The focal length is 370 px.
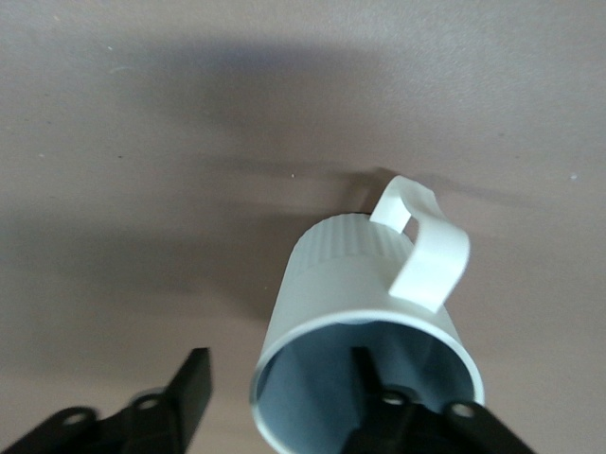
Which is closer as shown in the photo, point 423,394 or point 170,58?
point 423,394

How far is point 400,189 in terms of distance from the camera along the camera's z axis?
0.176 meters

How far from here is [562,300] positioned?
21.6 cm

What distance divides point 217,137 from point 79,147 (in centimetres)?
8.1

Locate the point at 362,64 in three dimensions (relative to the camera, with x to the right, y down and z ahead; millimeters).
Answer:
(27, -79, 175)

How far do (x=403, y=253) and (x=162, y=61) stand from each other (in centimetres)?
15.1

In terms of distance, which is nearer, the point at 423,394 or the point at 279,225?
the point at 423,394

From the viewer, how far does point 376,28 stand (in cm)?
16.9

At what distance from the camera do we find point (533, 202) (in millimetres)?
195

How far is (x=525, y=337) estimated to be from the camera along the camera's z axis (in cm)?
22.8

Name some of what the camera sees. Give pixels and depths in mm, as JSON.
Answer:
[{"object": "cup", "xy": [365, 331], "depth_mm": 210}]

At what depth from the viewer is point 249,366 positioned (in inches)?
10.16

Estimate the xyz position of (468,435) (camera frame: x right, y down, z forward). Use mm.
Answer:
(42, 53, 93)

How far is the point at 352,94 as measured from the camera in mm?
181

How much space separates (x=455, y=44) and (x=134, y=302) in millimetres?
240

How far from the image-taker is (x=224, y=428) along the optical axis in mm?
286

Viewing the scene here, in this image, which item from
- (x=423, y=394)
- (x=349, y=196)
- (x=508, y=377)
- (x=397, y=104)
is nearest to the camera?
(x=423, y=394)

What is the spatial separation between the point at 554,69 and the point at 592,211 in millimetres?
79
